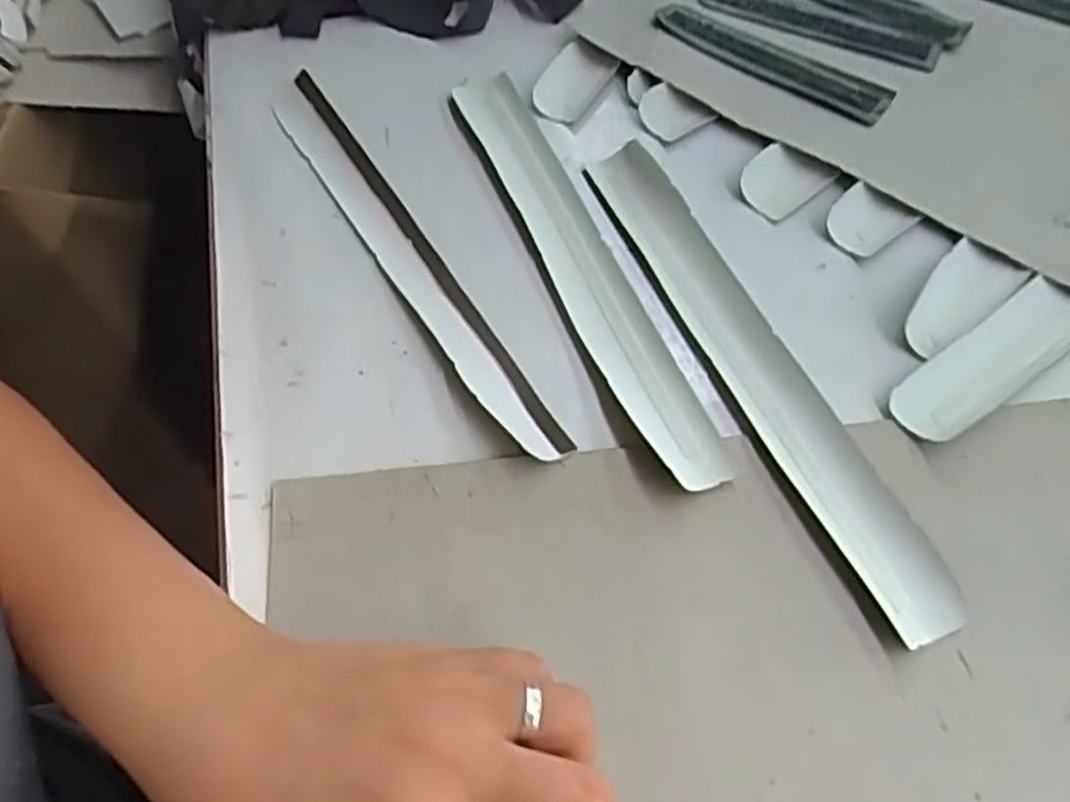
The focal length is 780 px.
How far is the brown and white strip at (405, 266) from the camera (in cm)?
35.6
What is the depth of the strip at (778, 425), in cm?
32.5
